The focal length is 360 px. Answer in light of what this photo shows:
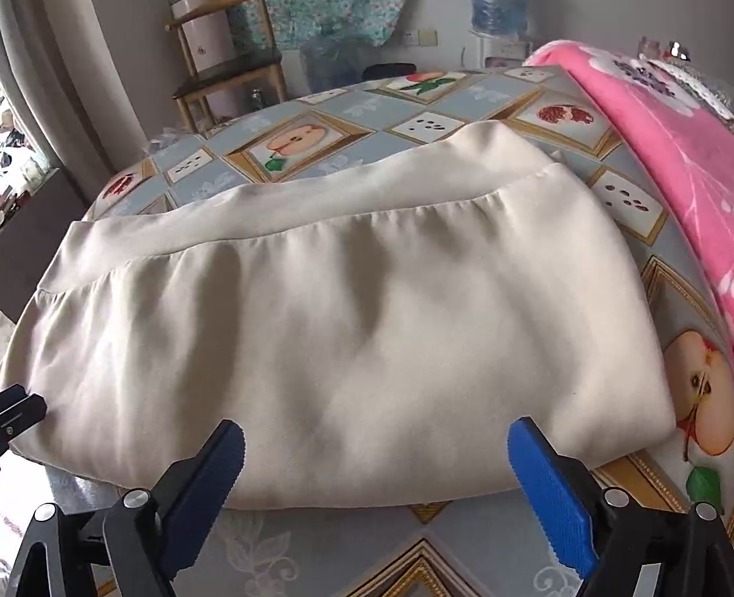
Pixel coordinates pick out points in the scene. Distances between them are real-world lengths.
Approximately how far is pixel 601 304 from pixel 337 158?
265mm

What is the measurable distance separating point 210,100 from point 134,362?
1700mm

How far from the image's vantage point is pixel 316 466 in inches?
5.06

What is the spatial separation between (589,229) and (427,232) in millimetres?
90

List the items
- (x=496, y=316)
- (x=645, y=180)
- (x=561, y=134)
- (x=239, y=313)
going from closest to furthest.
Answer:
(x=496, y=316), (x=239, y=313), (x=645, y=180), (x=561, y=134)

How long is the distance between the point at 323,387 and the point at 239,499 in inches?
2.46

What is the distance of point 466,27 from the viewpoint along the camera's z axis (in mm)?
1320

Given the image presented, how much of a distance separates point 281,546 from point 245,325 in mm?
111

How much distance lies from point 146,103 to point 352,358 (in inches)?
66.70

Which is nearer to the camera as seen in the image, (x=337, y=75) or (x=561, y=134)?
(x=561, y=134)

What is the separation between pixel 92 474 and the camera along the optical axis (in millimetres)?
137

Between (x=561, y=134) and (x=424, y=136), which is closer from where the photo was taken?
(x=561, y=134)

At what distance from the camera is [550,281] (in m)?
0.162

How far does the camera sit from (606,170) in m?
0.225

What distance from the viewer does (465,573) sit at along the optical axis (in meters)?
0.113

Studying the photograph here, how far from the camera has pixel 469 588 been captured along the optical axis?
10.8 centimetres

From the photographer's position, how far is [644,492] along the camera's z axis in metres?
0.104

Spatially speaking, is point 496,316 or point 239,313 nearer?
point 496,316

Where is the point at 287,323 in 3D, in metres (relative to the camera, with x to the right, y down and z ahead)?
(-0.040, 0.012, 0.174)

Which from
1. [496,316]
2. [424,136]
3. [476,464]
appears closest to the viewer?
[476,464]

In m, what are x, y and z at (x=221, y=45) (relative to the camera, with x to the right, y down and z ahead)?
(-0.689, -1.211, 1.273)

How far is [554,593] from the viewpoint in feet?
0.313

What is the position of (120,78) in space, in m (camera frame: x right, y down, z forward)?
(-1.034, -0.953, 1.014)
